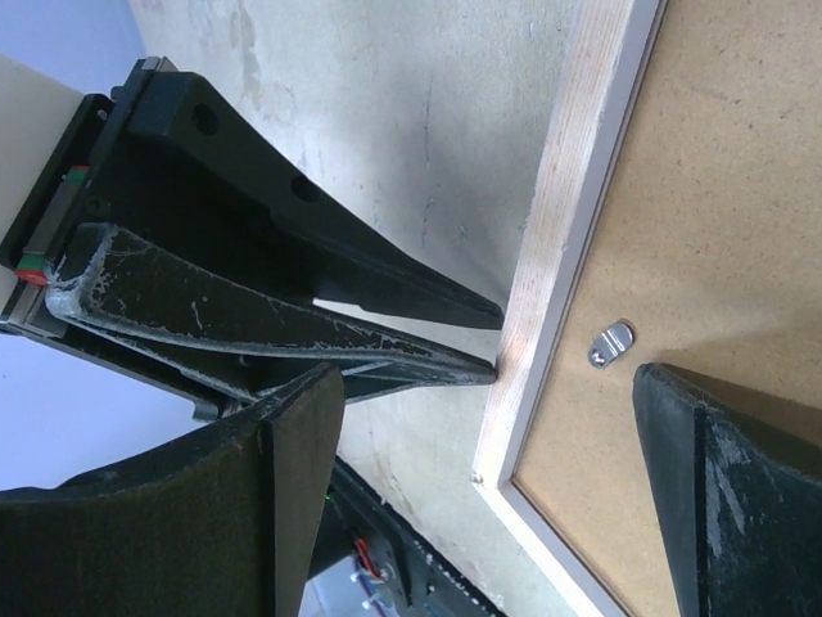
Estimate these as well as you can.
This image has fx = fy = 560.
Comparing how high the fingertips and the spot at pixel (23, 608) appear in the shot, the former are higher.
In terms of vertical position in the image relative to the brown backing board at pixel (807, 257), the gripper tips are further down.
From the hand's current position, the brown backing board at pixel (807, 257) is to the right.
